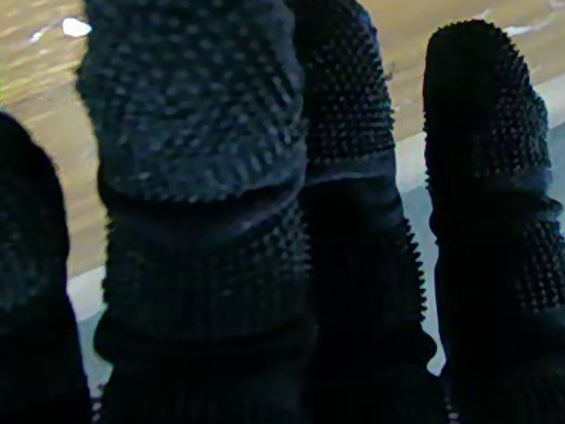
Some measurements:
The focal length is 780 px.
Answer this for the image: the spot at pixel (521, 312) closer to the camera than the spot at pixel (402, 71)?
yes

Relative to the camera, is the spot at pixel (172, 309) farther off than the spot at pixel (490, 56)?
no

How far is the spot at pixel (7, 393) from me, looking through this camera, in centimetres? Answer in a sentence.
The spot at pixel (7, 393) lies at roughly 8.3 centimetres from the camera.

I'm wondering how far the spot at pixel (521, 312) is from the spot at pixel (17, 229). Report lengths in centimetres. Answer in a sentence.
The straight-line distance between the spot at pixel (17, 229) and the spot at pixel (521, 312) is 7.0 centimetres.

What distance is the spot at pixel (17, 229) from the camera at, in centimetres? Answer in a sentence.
In this image, the depth of the spot at pixel (17, 229) is roughly 7.2 centimetres.

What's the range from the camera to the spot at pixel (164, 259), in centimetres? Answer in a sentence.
The camera's distance to the spot at pixel (164, 259) comes out to 7.2 centimetres.

